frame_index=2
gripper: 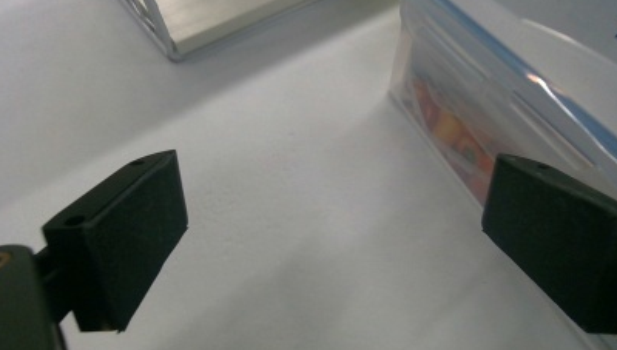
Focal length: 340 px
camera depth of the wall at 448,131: 15 centimeters
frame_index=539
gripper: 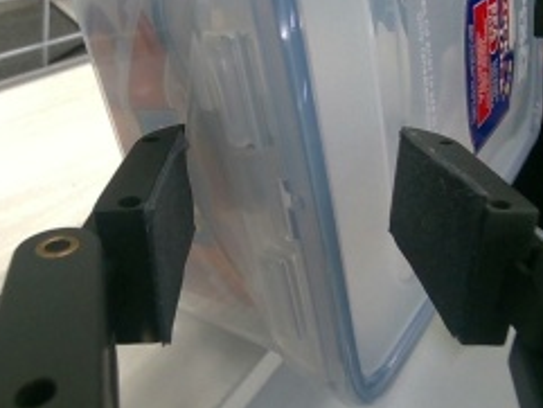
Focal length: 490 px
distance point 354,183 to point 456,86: 8 centimeters
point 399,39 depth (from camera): 14 centimeters
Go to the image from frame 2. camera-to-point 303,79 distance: 20 centimeters
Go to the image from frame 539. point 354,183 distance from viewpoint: 13 centimeters
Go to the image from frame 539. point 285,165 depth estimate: 11 centimeters
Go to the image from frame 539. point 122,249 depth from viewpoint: 8 centimeters
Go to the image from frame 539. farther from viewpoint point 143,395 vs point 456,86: point 143,395
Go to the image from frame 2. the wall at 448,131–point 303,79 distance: 9 centimeters
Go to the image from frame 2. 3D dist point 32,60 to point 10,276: 23 centimeters
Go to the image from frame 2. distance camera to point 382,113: 18 centimeters
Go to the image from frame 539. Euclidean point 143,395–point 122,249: 27 centimeters
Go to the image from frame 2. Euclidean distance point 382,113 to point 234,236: 10 centimeters
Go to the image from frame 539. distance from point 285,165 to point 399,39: 6 centimeters
